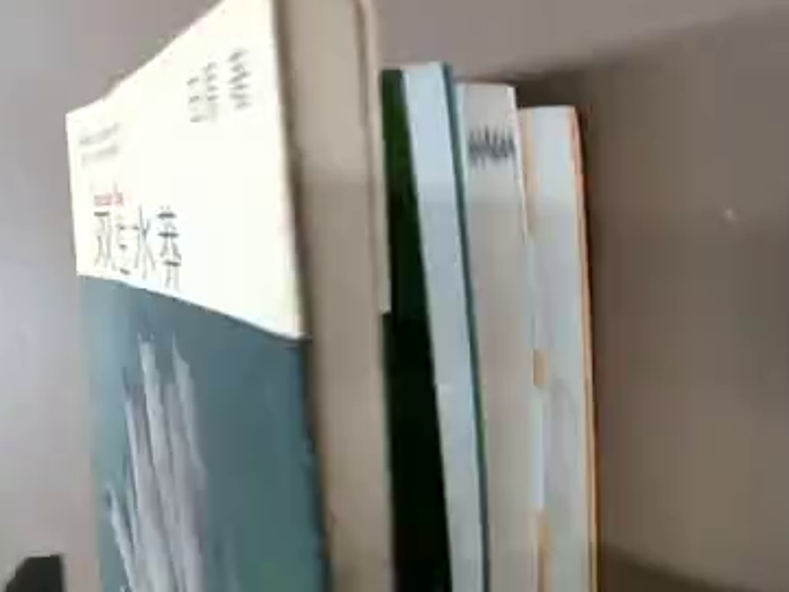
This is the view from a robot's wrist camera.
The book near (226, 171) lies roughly 7.5 cm from the fingertips.
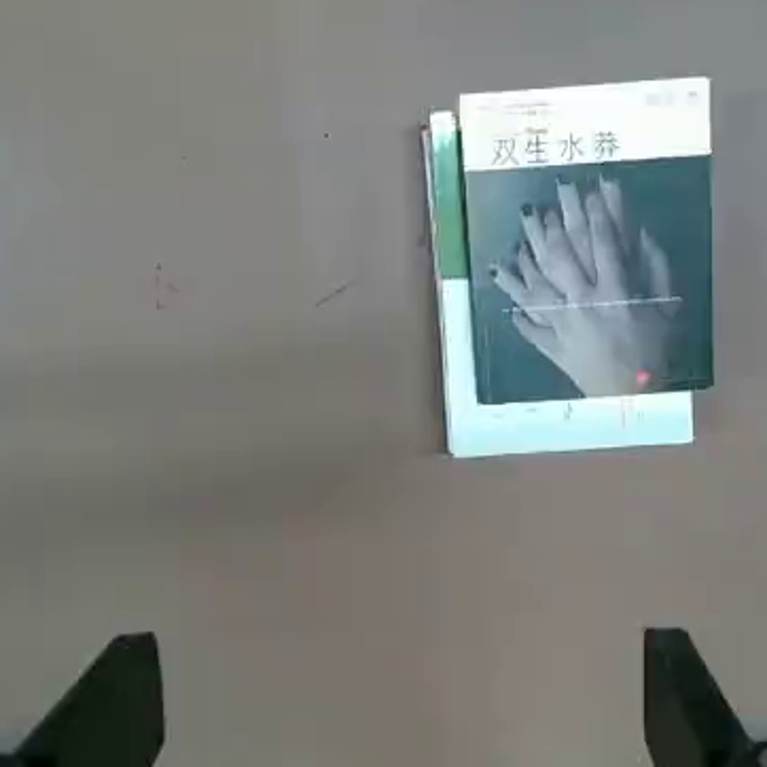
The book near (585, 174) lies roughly 43.5 cm from the fingertips.
